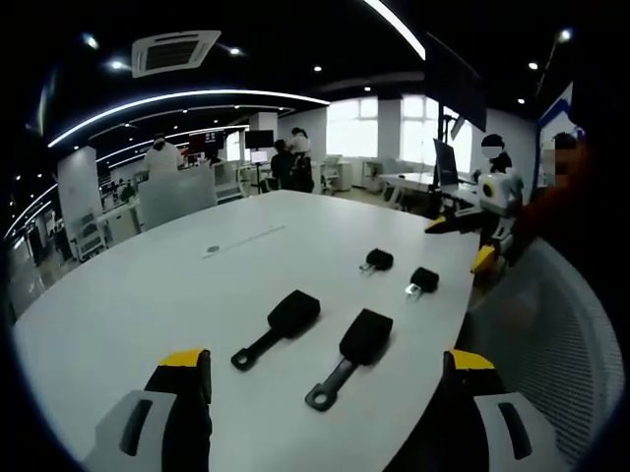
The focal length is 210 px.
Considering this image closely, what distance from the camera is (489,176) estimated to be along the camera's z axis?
0.247 meters

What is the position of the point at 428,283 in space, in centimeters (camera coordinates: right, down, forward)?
(19.7, 6.0, 36.1)

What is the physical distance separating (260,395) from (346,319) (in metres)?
0.175

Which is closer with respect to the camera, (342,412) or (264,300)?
(342,412)

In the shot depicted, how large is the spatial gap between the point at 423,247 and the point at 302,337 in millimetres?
424

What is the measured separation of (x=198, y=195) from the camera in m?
1.023

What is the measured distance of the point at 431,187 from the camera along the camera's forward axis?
3.233 feet

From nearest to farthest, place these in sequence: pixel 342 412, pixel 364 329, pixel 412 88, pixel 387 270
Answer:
pixel 342 412 < pixel 364 329 < pixel 387 270 < pixel 412 88

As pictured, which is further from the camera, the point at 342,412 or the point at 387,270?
the point at 387,270

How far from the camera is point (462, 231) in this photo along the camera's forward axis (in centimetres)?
32.4

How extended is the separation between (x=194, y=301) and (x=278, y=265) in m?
0.203

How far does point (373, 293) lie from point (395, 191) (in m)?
2.246

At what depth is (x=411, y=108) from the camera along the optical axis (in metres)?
3.833

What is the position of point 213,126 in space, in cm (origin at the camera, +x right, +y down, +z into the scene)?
(-405.6, -455.8, 569.9)

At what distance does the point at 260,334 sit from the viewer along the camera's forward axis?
28.5 centimetres

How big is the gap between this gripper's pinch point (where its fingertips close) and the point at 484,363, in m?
0.087

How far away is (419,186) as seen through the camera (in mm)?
1894

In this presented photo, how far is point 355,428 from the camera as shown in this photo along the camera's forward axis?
161 mm

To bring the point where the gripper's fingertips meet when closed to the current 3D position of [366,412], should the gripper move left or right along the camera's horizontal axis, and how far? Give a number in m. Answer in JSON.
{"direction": "right", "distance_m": 0.042}

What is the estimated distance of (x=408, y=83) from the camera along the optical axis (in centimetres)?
338.3

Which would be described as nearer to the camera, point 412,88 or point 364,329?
point 364,329

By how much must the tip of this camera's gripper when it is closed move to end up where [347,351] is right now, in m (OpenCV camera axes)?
(0.025, 0.065, 0.124)

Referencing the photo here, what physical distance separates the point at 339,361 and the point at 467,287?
31.6 centimetres

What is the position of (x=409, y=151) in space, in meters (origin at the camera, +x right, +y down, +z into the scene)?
(2.008, -2.426, 4.316)

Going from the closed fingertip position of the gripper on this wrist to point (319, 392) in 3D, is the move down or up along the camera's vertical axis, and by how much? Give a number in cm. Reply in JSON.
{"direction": "down", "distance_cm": 10.3}

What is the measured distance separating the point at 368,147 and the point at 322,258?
5.377 meters

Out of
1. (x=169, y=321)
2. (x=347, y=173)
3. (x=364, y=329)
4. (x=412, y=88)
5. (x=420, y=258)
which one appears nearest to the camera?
(x=364, y=329)
